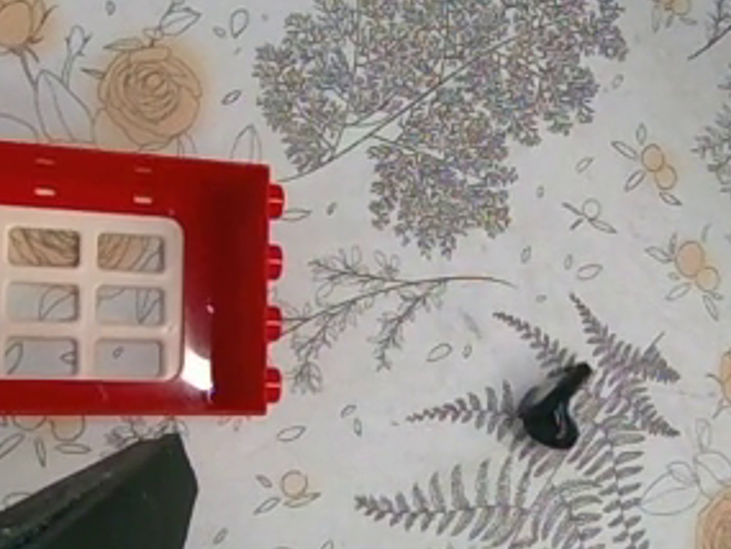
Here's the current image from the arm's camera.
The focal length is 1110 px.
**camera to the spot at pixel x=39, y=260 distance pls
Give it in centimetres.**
Looks like 29.8 centimetres.

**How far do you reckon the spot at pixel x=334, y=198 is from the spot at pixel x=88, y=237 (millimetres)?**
Approximately 70 millimetres.

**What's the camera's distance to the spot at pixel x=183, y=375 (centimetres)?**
Depth: 30.4 centimetres.

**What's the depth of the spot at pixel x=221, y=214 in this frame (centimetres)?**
Approximately 30.1 centimetres.

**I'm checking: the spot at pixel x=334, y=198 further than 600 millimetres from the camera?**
Nope

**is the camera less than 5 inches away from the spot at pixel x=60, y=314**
Nope

